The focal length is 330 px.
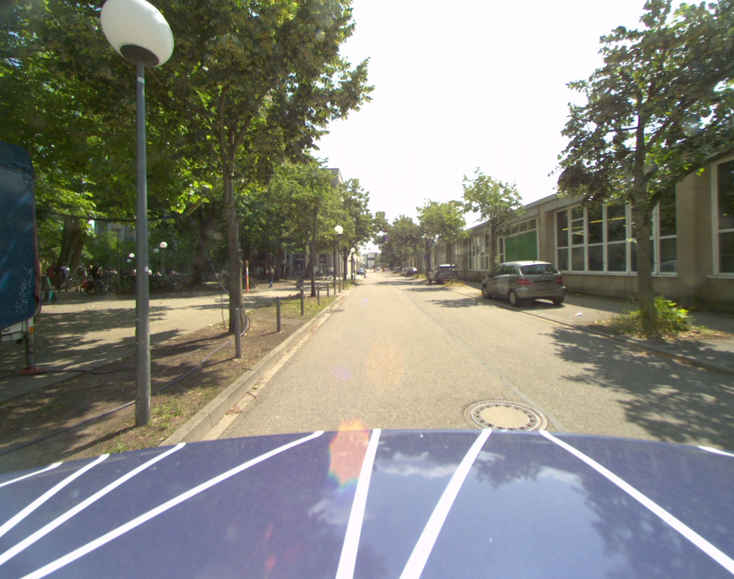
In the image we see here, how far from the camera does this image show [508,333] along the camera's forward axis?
7555 mm

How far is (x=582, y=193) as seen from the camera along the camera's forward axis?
28.9ft

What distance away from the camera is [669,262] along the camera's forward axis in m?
11.0

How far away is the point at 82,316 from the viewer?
1067cm

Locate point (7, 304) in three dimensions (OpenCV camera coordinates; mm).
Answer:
(-4524, 172, 4287)

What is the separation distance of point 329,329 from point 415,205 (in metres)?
27.6

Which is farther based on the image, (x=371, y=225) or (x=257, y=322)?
(x=371, y=225)

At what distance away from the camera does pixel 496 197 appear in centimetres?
1667

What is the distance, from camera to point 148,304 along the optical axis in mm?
13962

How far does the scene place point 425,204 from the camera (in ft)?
110

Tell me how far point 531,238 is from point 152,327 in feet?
60.8

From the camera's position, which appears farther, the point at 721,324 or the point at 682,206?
the point at 682,206

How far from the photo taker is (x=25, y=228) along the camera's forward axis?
4464 mm

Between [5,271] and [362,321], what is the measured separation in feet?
24.5

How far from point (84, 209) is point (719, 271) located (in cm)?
2066

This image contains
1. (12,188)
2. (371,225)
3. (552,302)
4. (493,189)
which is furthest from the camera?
(371,225)

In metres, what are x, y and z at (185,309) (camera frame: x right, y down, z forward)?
(-6.71, 0.70, 12.40)

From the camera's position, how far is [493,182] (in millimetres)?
15086

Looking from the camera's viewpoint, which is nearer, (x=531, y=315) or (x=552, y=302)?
(x=531, y=315)

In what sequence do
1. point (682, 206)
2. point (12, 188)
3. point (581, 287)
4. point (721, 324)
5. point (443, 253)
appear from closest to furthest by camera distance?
point (12, 188), point (721, 324), point (682, 206), point (581, 287), point (443, 253)

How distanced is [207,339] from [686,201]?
12.9 m

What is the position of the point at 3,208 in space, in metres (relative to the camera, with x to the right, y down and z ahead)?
(-4.56, -1.03, 4.18)

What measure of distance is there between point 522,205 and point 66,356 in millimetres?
16942
